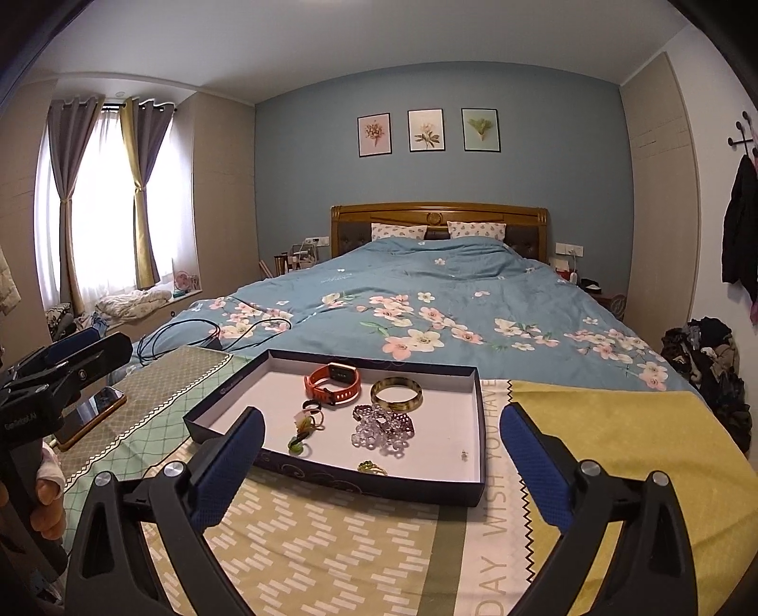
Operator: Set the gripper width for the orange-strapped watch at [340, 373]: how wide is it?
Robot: 7.0 cm or so.
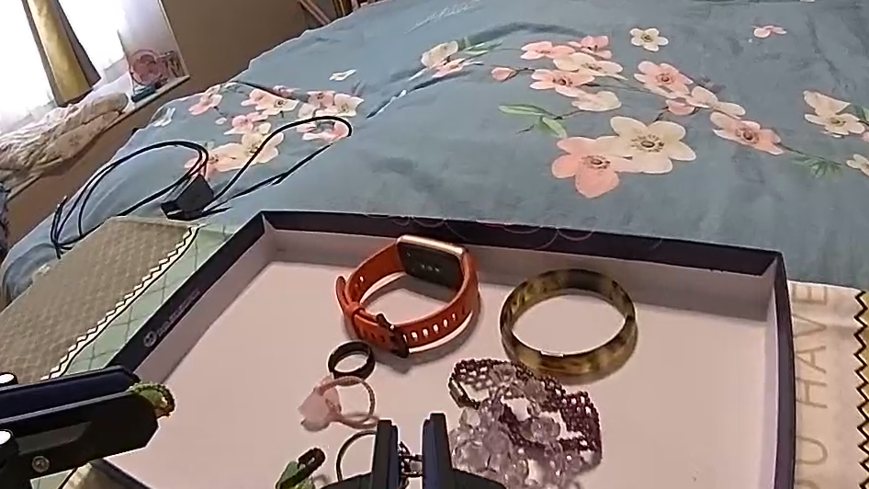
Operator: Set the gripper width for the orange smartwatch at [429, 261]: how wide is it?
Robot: 6.6 cm or so.
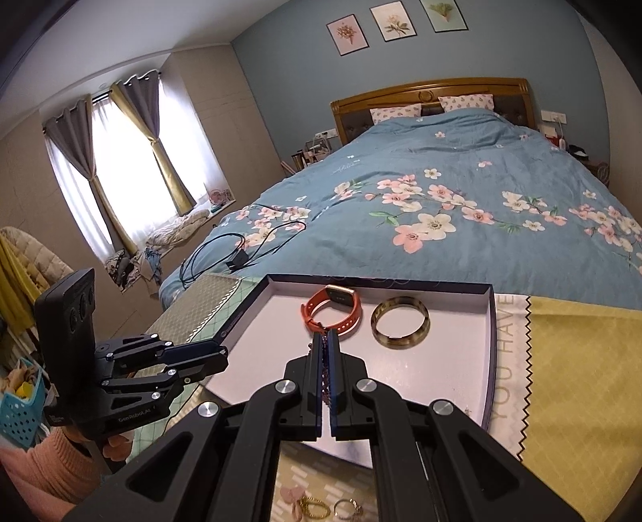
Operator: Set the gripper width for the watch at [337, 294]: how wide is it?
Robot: 6.6 cm or so.
